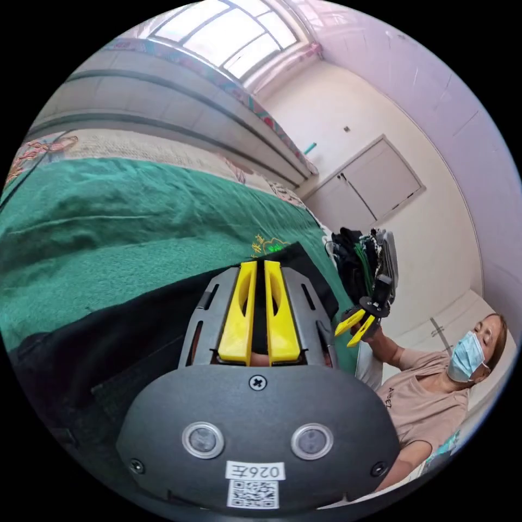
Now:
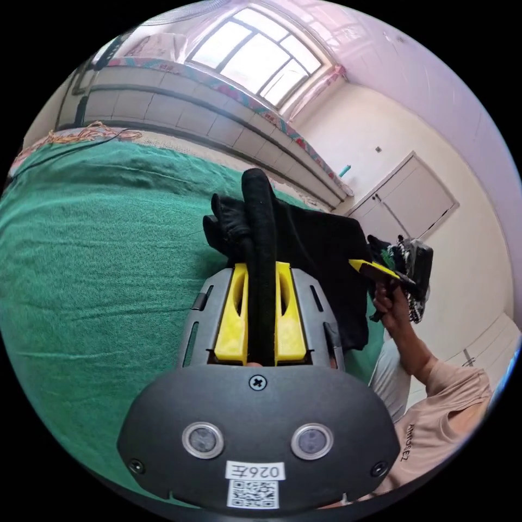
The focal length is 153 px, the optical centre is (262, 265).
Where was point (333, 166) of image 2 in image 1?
[298, 143]
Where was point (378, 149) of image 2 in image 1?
[346, 129]
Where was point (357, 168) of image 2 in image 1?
[323, 146]
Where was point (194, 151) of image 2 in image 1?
[146, 149]
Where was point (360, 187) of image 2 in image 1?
[325, 166]
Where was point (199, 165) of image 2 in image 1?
[155, 179]
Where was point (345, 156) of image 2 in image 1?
[311, 133]
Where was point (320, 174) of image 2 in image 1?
[286, 153]
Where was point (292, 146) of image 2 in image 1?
[258, 125]
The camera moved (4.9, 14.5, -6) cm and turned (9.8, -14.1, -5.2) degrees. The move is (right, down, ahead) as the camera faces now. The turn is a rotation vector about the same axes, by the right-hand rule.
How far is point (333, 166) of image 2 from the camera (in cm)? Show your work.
Same point in image 1: (298, 143)
Lens distortion: too large to triangulate
Depth ≈ 243.7 cm
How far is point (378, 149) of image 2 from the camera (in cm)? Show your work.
Same point in image 1: (346, 129)
Lens distortion: too large to triangulate
Depth ≈ 181.7 cm
